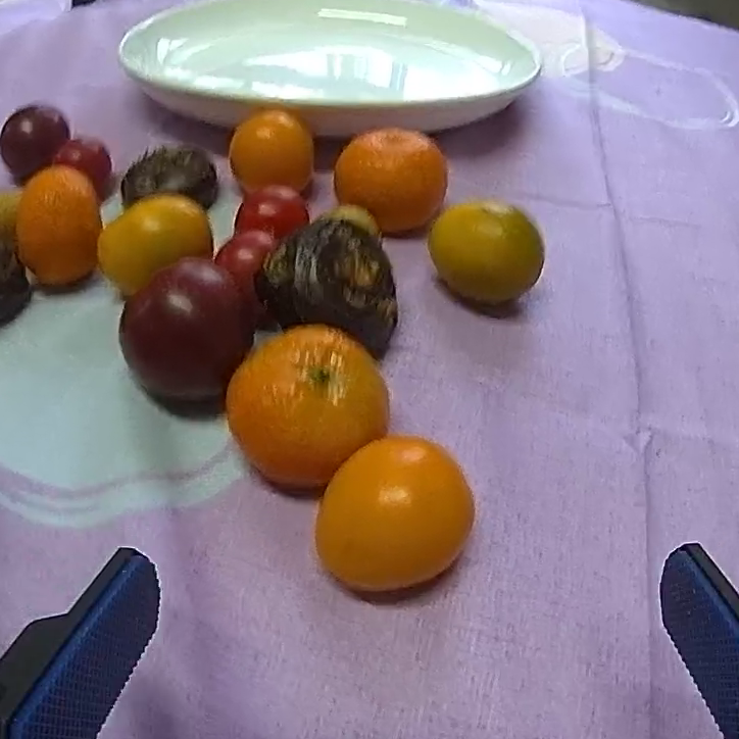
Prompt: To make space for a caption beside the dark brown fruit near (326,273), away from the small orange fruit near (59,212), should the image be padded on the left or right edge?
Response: right

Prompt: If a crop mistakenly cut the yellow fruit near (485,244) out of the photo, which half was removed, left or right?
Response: right

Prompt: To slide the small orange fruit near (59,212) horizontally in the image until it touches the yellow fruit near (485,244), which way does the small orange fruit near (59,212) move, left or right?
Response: right

